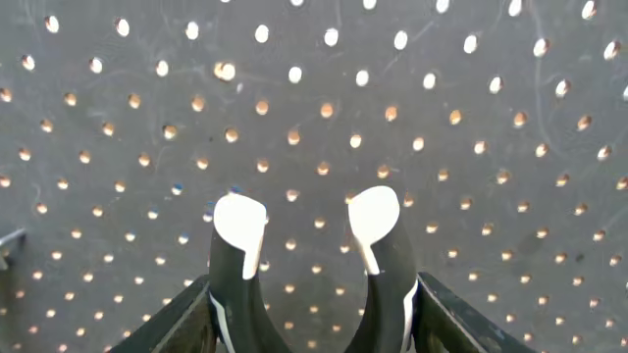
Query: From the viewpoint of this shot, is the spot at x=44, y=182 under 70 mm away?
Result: Nope
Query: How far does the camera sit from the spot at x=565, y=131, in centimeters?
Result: 12.8 cm
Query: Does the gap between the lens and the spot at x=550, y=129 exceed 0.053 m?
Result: Yep
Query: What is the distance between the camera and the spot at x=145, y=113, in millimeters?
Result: 127 mm
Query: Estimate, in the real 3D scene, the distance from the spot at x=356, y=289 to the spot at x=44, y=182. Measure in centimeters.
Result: 15.4 cm
